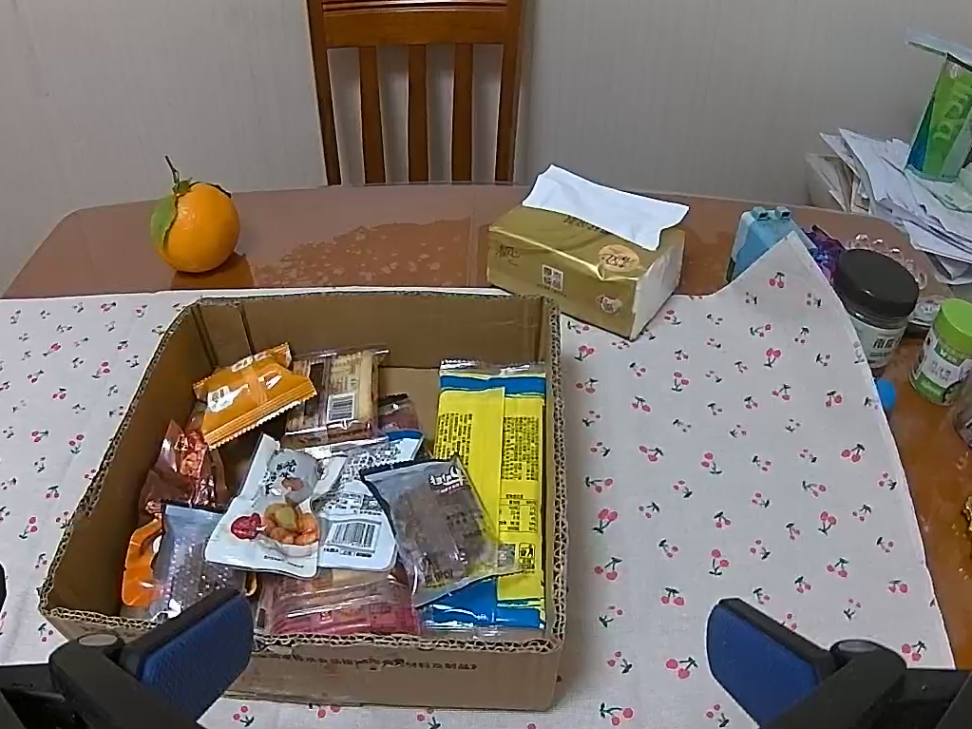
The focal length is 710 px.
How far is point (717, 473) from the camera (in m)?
0.435
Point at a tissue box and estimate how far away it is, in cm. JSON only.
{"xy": [603, 279], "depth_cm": 49.0}
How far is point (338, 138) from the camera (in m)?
1.206
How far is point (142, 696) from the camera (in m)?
0.074
